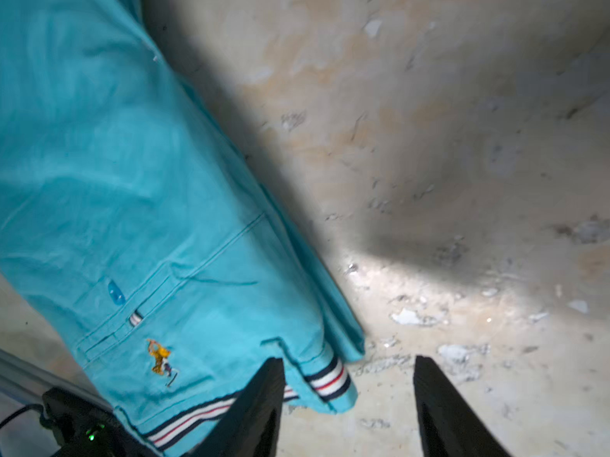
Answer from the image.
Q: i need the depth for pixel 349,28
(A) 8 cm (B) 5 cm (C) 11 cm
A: (C) 11 cm
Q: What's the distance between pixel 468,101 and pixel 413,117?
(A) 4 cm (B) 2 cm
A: (B) 2 cm
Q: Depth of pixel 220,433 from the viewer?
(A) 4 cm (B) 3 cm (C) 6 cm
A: (C) 6 cm
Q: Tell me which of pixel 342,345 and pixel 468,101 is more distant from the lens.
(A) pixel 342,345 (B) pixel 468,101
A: (A) pixel 342,345
